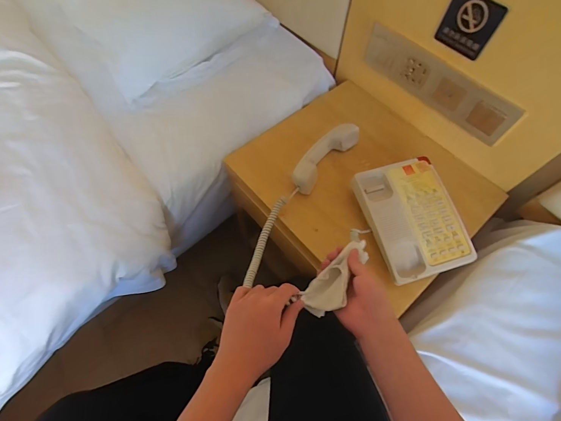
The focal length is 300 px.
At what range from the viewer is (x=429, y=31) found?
22.75 inches

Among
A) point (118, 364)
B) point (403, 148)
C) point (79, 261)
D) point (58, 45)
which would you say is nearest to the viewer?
point (79, 261)

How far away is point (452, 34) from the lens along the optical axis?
1.848 feet

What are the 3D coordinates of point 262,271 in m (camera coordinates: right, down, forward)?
(-0.062, 0.207, 1.009)

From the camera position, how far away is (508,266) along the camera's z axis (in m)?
0.553

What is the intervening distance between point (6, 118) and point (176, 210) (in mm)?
398

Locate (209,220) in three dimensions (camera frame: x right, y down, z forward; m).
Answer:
(-0.202, 0.030, 0.853)

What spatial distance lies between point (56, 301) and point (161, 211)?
246mm

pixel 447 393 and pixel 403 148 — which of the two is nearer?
pixel 447 393

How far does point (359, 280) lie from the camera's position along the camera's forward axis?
438 millimetres

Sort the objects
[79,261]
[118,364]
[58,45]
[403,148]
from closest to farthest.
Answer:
[79,261]
[403,148]
[58,45]
[118,364]

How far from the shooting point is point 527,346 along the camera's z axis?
19.65 inches

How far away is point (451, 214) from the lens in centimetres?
58.3

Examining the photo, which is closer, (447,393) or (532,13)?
(447,393)

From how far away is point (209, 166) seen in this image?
0.696 meters

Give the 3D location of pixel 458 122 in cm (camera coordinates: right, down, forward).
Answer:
(39.0, -19.2, 65.5)

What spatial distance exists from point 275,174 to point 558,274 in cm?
57.0

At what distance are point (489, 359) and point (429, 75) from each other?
555mm

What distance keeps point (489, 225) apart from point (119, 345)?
1213 millimetres

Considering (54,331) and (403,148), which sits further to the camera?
(403,148)

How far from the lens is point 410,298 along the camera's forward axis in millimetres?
561

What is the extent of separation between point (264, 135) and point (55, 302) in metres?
0.536

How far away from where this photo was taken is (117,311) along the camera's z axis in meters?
1.031
